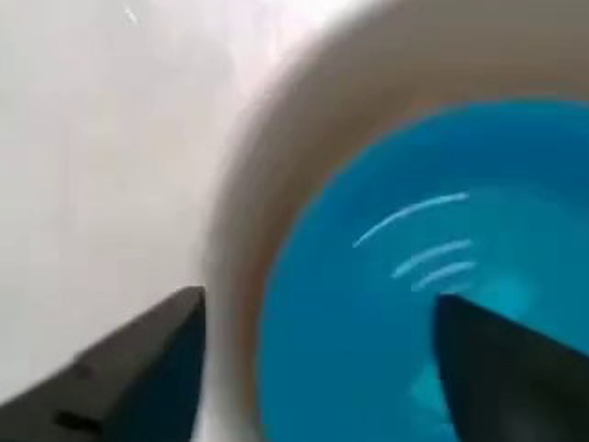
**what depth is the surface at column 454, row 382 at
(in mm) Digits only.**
98

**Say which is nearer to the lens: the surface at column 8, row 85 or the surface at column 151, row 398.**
surface at column 151, row 398

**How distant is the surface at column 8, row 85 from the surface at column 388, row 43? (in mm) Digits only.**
192

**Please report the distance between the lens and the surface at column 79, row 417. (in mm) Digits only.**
61

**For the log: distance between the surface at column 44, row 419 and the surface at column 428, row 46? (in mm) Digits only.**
141

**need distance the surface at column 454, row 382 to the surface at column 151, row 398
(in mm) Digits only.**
50

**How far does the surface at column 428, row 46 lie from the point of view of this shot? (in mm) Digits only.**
166

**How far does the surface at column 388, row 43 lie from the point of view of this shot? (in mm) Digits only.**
164

